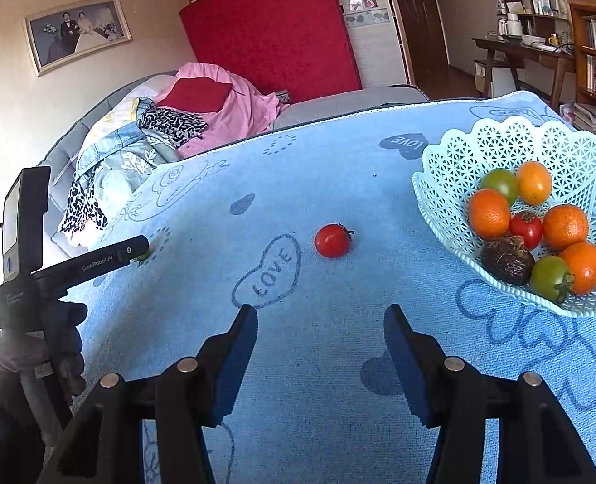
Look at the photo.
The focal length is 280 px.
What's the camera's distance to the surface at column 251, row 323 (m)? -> 0.113 m from the camera.
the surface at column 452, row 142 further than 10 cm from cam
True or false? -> true
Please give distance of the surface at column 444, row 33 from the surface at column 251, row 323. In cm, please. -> I'd say 573.8 cm.
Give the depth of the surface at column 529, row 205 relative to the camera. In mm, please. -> Looks like 179 mm.
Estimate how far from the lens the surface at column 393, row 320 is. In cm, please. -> Maybe 10.5 cm.
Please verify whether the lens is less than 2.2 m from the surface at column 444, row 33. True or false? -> false
